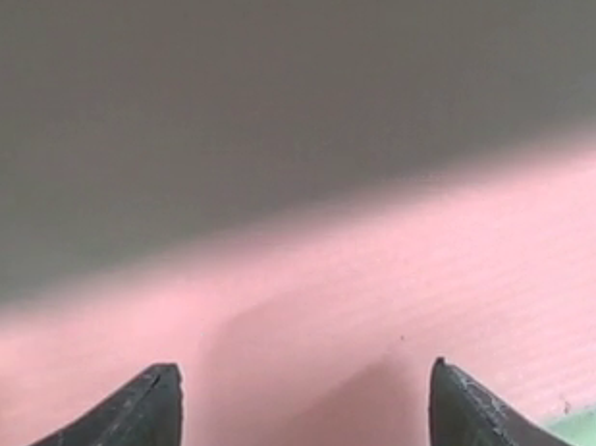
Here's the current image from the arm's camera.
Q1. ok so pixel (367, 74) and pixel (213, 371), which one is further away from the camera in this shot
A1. Pixel (367, 74)

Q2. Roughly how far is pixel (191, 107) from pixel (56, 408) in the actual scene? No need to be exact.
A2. ~80 millimeters

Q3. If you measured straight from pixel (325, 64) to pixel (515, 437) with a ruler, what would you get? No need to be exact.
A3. ~122 millimeters

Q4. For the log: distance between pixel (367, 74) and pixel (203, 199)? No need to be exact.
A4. ~53 millimeters

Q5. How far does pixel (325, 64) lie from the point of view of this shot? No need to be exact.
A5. ~198 millimeters

